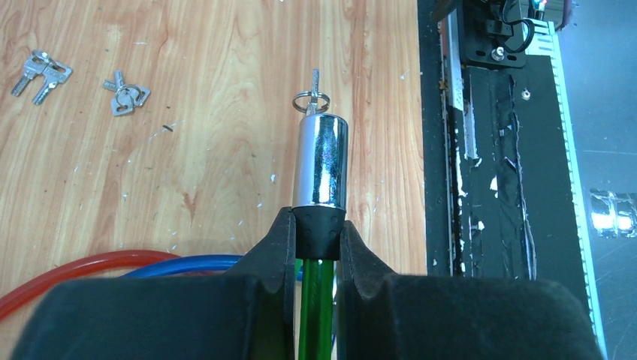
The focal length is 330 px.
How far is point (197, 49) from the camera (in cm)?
30.2
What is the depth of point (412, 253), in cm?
28.0
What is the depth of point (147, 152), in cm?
27.2
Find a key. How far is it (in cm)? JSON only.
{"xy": [56, 73], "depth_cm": 27.6}
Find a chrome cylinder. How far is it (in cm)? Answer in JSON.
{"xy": [321, 155], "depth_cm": 12.5}
